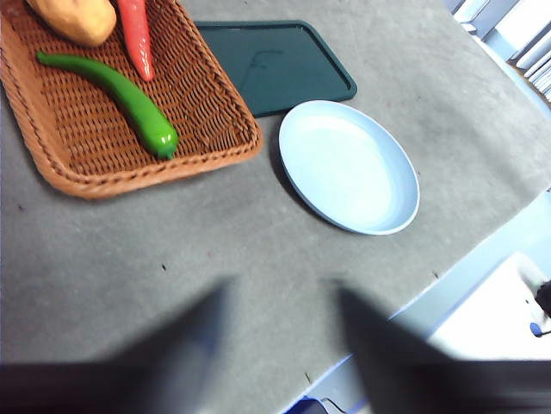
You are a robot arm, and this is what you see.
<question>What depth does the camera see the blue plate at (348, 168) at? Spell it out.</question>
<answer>five hundred two millimetres</answer>
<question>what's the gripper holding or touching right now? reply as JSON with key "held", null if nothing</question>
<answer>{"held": null}</answer>
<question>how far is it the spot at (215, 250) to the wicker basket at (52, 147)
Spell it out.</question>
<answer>one hundred fifty-eight millimetres</answer>
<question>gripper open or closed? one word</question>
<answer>Open</answer>
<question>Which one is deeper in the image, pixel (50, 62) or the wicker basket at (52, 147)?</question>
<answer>pixel (50, 62)</answer>
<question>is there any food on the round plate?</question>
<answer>No, it's empty.</answer>
